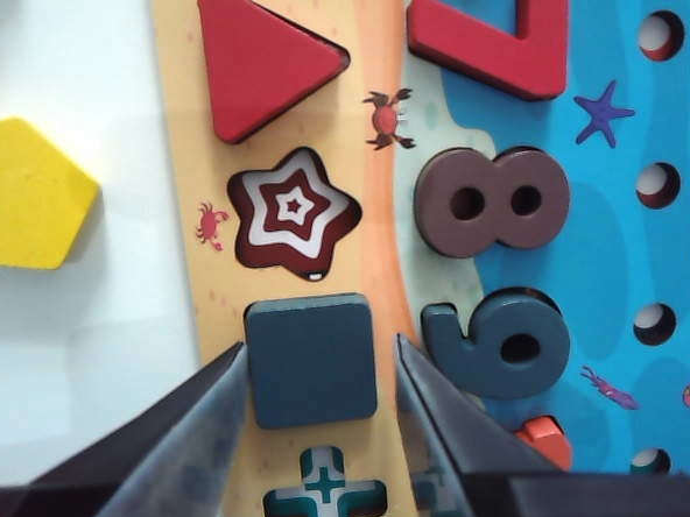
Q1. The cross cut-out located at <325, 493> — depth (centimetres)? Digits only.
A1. 15.2

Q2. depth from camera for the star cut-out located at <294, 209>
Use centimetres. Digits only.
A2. 14.2

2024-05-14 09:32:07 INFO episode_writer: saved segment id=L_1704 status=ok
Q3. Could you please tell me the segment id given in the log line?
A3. It is L_1704.

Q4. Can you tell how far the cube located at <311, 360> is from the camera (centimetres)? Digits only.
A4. 13.2

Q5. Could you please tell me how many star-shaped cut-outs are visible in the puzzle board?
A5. There is one star-shaped cut-out.

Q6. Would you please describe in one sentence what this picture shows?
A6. A gripper is positioned around a dark blue square block on a colourful beach- and sea-themed puzzle board with shape and number pieces, while another block lies on the white surface beside it.

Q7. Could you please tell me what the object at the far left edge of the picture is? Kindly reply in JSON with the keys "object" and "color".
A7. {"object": "pentagon-shaped block", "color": "yellow"}

